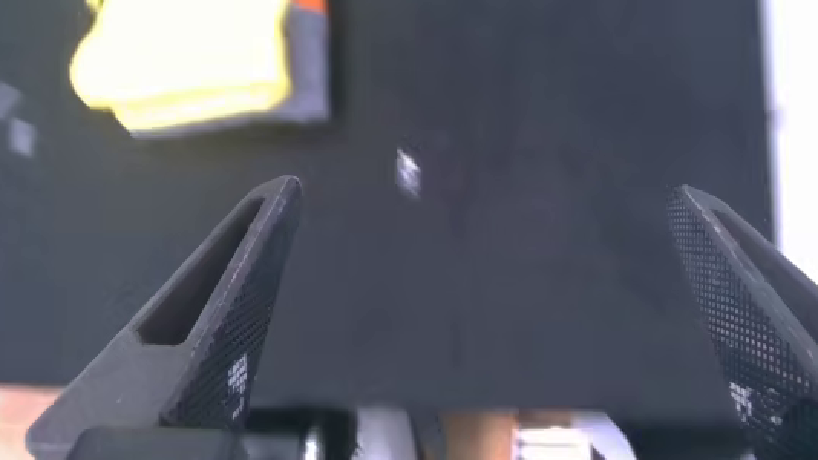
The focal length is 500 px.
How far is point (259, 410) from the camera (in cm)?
36.2
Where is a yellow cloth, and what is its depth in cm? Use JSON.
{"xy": [178, 62], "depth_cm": 33.4}
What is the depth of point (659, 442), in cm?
36.1
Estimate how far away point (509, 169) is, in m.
0.393
